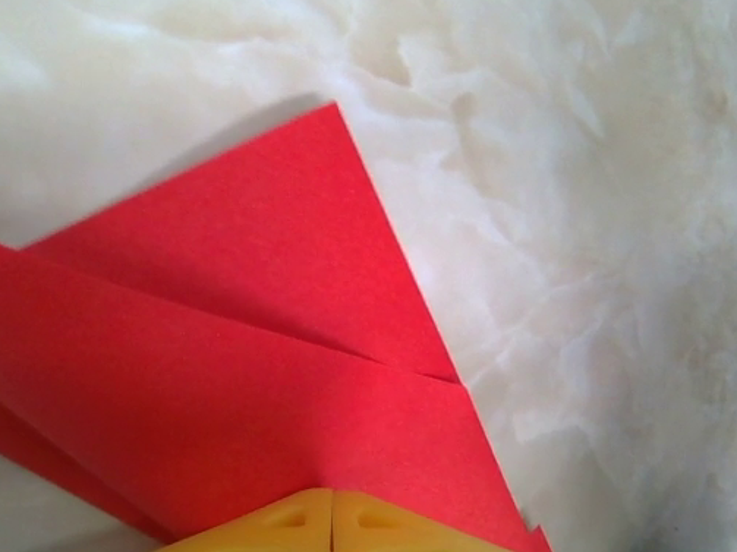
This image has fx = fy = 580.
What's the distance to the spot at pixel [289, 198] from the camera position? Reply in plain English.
9.1 centimetres from the camera.
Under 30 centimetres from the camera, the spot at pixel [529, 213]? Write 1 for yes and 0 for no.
1
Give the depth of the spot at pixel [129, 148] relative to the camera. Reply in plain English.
The depth is 8.0 centimetres.
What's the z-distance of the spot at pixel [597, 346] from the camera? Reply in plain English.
Maybe 15.0 centimetres.
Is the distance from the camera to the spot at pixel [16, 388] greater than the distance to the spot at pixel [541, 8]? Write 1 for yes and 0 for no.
0
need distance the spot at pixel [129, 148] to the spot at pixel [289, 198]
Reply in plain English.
Around 2.5 centimetres, point to point.
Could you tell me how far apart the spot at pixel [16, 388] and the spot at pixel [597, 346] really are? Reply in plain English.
Somewhere around 13.1 centimetres.
